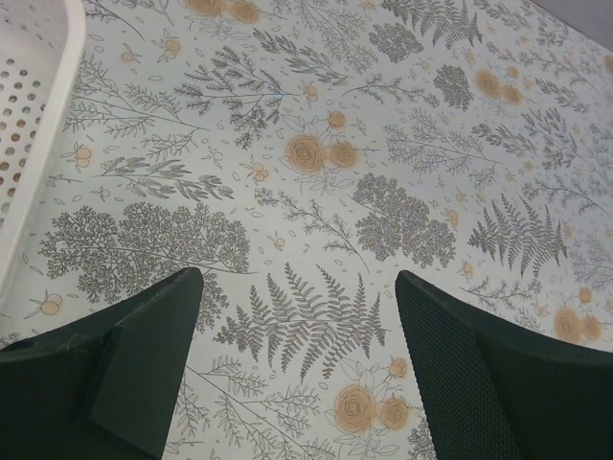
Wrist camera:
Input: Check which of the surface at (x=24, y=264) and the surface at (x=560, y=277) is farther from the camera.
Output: surface at (x=560, y=277)
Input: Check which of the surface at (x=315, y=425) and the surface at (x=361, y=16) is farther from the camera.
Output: surface at (x=361, y=16)
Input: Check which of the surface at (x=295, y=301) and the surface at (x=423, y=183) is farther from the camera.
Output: surface at (x=423, y=183)
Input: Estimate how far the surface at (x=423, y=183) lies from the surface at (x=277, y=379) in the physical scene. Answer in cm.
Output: 25.3
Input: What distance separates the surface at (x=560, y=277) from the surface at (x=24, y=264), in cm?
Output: 54.6
